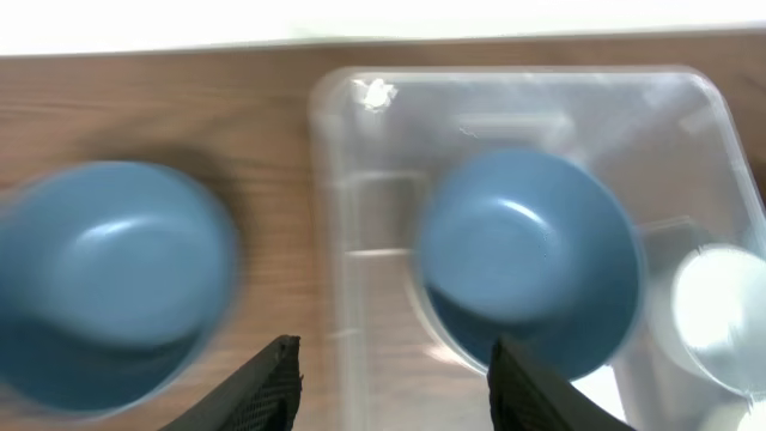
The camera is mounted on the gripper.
Input: Report the distance the bowl @ <530, 253> lies ahead of the fingertips along the gripper's heading. (Unit: mm) A rough figure will do.
Output: 208mm along the approach axis.
Input: For the next grasp on the bowl @ <530, 253>, shift left or shift right?
Output: The answer is right.
